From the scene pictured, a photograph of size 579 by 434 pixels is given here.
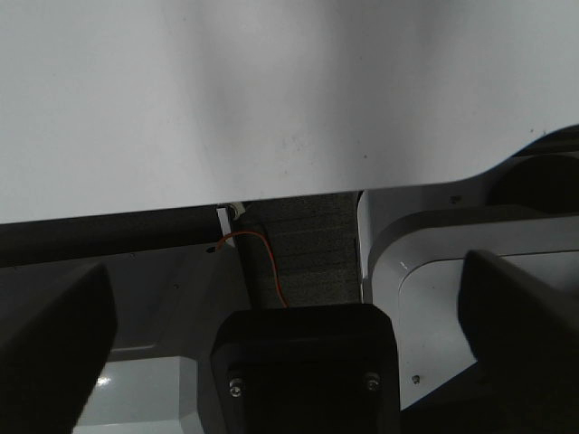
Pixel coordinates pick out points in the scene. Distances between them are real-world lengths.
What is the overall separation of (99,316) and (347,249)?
1337mm

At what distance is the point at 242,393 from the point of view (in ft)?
0.676

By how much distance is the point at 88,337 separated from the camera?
10.7 cm

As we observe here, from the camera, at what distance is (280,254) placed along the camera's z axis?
1.446 meters

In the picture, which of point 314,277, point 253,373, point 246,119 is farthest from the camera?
point 314,277

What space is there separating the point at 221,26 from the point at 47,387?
0.554ft

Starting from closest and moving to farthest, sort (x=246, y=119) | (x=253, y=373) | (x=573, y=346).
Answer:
(x=573, y=346) → (x=253, y=373) → (x=246, y=119)

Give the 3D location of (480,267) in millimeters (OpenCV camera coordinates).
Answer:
(47, 17, 110)

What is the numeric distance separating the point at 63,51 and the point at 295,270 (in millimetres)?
1292

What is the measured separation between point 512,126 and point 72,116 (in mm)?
219

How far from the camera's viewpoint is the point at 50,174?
24.5cm

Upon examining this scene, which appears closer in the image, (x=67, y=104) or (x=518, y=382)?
(x=518, y=382)

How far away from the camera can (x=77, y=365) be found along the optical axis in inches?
4.04

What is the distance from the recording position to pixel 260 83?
0.218 metres

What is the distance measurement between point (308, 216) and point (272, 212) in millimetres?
111

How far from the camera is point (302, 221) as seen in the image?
139.4 cm

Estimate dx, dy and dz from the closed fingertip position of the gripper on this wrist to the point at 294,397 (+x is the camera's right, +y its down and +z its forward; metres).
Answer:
(0.003, 0.062, 0.089)

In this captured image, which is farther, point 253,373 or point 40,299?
point 253,373

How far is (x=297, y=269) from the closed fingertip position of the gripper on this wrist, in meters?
1.360

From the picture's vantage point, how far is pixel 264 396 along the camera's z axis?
0.210m

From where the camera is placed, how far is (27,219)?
0.840 feet

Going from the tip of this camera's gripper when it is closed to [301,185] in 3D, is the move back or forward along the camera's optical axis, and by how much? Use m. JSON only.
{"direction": "forward", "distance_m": 0.115}

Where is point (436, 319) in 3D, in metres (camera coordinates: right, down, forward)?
(0.166, 0.137, 0.503)

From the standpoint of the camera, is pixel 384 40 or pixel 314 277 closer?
pixel 384 40

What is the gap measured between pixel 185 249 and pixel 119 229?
23.9 centimetres

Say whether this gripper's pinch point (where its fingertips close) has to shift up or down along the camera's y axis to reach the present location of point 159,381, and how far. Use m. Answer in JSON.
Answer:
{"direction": "down", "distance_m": 0.287}

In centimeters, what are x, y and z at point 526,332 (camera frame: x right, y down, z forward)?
(5.0, 2.8, 9.4)
